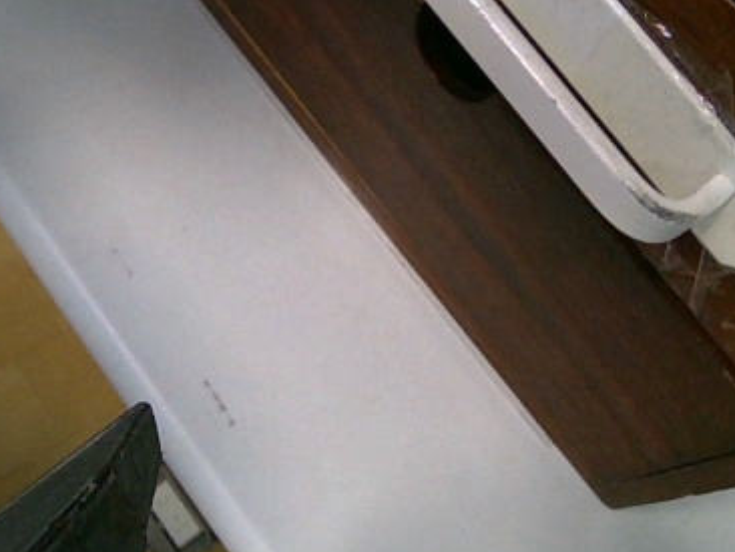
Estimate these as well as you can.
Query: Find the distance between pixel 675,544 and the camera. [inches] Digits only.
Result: 13.6
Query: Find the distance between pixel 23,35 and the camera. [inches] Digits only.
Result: 13.6
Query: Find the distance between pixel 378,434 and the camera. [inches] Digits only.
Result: 12.8
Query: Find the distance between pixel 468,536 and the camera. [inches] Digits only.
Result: 12.6
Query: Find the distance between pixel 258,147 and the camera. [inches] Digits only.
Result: 14.1
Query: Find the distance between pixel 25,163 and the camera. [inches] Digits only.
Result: 12.8
